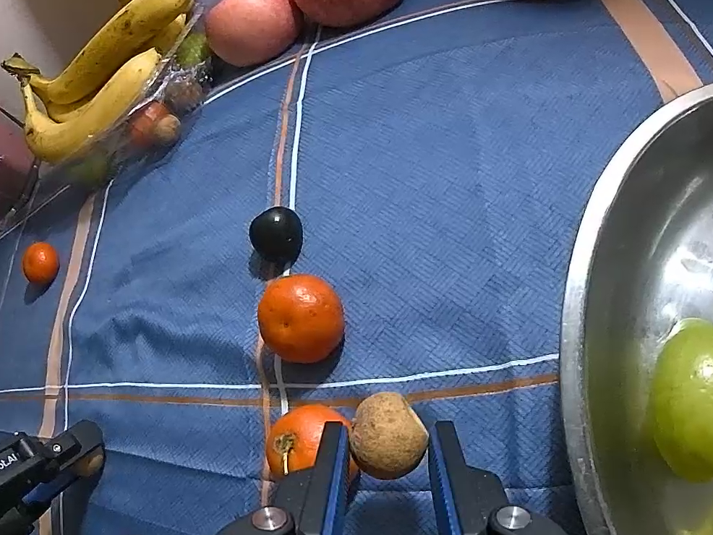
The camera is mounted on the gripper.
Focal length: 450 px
If the dark plum near (275, 231) were stacked directly on top of the rough brown fruit near (386, 436), which way would the dark plum near (275, 231) have to shift sideways in the image: left or right?
Right.

To drop the steel bowl near (616, 229) out of the shot soonest, which way should the camera pan, right or left?
Left.

Going from the top of the image toward the bottom, which do you get to later: the dark plum near (275, 231) or the rough brown fruit near (386, 436)?
The rough brown fruit.

Drawing a vertical line through the dark plum near (275, 231), how many of the rough brown fruit near (386, 436) and the dark plum near (275, 231) lie strictly to its left in the picture: one or none?
None.

Someone facing the camera is told to glance toward the steel bowl near (616, 229). With 12 o'clock straight ahead, should they glance nearer 3 o'clock or 9 o'clock?
9 o'clock.

